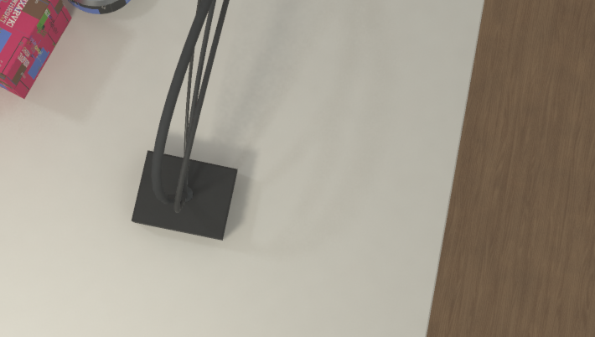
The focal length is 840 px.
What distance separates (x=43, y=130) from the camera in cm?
87.2

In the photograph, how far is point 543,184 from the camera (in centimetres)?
183.7

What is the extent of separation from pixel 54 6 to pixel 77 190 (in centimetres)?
18.7

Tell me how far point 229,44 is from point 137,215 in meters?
0.209

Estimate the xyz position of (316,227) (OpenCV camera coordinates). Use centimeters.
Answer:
(2.0, 6.2, 88.4)

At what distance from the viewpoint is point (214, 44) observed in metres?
0.772

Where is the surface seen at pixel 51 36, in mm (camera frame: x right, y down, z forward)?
(-250, -134, 856)

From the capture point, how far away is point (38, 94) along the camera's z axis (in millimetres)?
876

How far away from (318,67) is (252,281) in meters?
0.239

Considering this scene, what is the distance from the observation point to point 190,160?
0.852 metres

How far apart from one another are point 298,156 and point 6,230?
1.010ft

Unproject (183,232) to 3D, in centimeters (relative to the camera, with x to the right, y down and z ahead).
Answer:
(-11.8, 6.6, 87.1)

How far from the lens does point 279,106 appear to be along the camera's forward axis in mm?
898

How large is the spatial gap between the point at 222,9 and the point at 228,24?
0.412 ft

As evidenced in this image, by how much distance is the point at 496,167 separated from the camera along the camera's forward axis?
1833 millimetres

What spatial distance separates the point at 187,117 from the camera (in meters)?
0.821

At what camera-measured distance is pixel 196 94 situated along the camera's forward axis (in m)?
0.783
